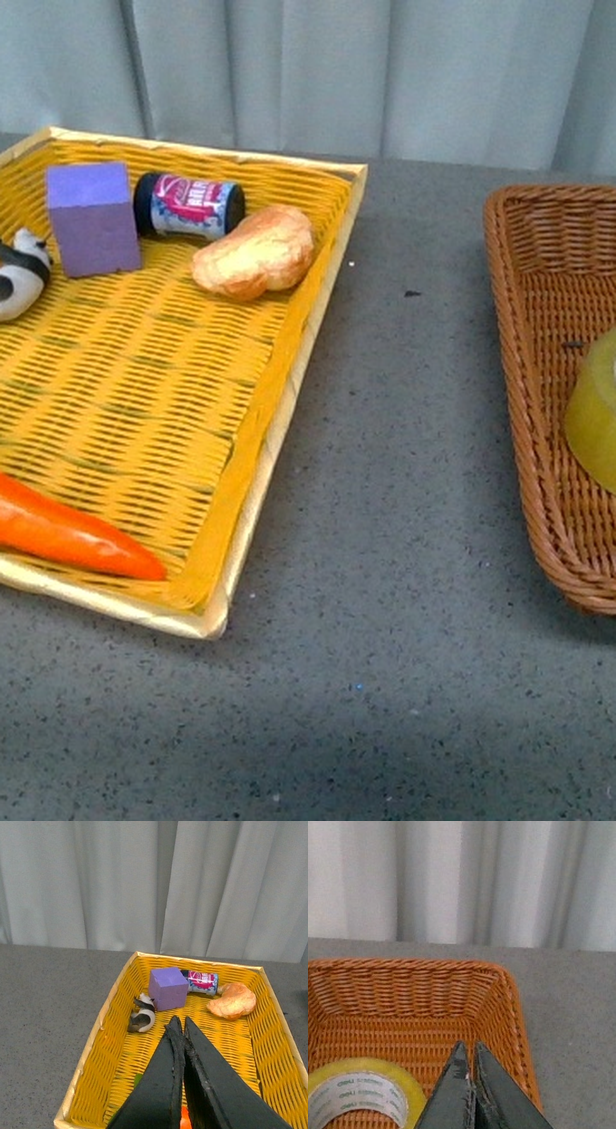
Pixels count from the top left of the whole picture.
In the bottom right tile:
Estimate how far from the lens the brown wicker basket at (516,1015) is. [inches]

17.1 inches

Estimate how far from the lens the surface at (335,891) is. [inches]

24.3 inches

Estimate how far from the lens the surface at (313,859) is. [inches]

23.3 inches

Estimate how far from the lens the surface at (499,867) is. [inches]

25.4 inches

